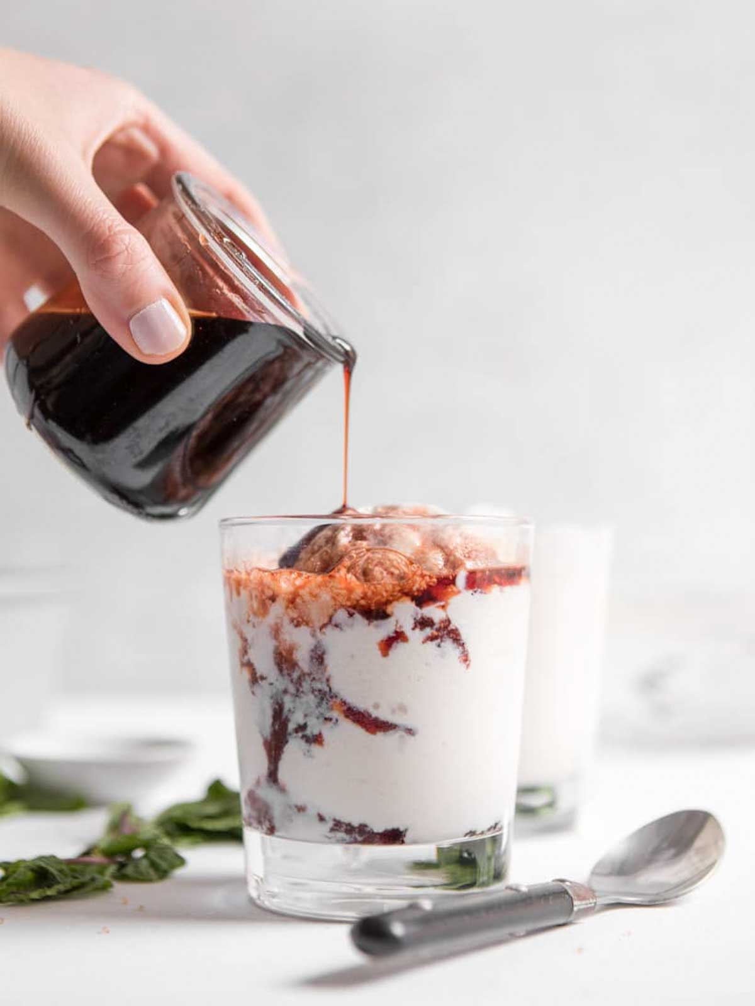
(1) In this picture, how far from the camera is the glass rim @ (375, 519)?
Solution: Approx. 46.5 cm
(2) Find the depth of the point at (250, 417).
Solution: Approx. 53.5 cm
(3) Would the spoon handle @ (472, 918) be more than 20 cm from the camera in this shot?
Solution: Yes
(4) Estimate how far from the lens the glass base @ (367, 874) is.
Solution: Approx. 46.1 cm
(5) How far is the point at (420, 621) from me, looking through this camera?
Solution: Approx. 46.1 cm
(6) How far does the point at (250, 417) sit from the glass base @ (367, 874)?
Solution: Approx. 15.4 cm
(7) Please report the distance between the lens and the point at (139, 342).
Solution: Approx. 49.1 cm
